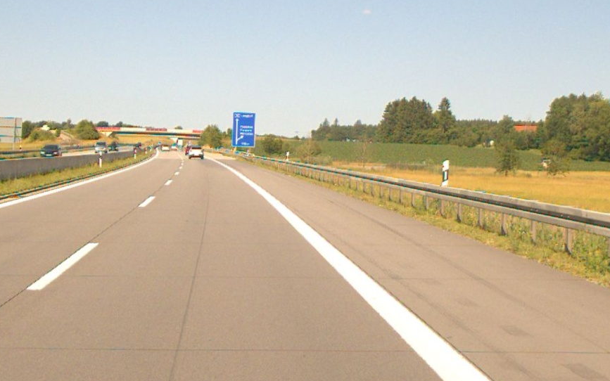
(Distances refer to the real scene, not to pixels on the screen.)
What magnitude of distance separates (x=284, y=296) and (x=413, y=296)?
1.35 m

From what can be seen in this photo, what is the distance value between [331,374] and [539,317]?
340 cm

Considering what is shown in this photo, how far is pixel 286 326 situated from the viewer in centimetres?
988

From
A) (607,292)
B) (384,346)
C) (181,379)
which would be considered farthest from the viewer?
(607,292)

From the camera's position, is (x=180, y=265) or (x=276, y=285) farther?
(x=180, y=265)

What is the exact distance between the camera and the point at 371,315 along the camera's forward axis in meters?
10.6

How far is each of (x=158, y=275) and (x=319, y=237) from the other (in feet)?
20.4

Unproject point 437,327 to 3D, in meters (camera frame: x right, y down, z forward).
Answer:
(1.14, 1.13, 9.93)

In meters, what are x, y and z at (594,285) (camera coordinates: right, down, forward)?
(3.30, 1.03, 13.20)

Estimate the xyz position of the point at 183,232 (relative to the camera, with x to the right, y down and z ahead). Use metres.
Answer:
(-2.22, 0.73, 20.74)

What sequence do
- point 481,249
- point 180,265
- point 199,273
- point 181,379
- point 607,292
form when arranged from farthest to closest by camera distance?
1. point 481,249
2. point 180,265
3. point 199,273
4. point 607,292
5. point 181,379

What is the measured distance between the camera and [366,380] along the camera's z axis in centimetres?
778

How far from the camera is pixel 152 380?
7518mm

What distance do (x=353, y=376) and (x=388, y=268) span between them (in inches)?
276

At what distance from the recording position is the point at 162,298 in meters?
11.6

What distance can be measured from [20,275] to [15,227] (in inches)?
326

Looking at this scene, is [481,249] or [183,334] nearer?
[183,334]

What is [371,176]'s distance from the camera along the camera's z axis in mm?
38287

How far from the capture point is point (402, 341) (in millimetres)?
9132

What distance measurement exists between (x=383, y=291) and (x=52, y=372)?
558 cm

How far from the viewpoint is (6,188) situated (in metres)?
36.5

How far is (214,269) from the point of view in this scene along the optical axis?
568 inches

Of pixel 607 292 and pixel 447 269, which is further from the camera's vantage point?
pixel 447 269
